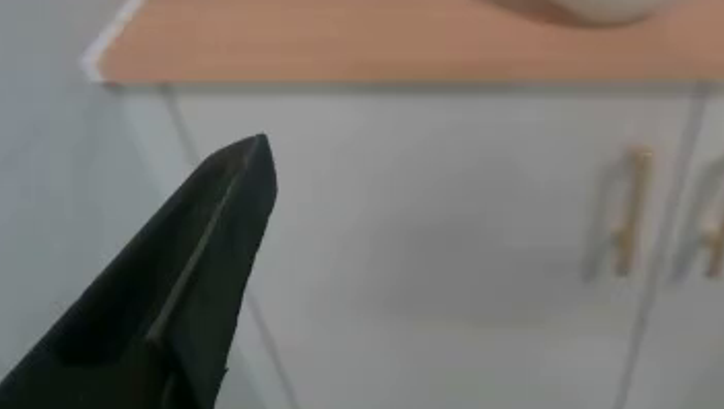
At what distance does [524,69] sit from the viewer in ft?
1.439

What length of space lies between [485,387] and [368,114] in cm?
42.0

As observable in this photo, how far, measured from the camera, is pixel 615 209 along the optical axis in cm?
54.5

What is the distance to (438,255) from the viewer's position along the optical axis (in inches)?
24.37

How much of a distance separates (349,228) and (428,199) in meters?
0.081

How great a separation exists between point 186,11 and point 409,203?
0.227m

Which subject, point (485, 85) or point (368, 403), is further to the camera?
point (368, 403)

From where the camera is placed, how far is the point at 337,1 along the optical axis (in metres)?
0.524

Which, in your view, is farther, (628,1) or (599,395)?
(599,395)

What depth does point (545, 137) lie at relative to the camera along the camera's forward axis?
499mm

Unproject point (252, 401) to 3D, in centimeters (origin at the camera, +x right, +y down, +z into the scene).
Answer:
(-12.2, 22.9, 82.4)

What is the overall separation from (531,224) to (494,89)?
0.490 ft

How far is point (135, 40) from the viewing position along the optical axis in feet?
1.646

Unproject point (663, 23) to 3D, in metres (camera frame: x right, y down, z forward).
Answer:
(0.216, -0.130, 0.454)

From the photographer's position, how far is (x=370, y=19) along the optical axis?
49.7 centimetres

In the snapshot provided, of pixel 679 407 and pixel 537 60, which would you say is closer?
pixel 537 60

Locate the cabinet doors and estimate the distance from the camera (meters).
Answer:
[436,238], 0.602 meters

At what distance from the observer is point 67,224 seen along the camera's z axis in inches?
18.81
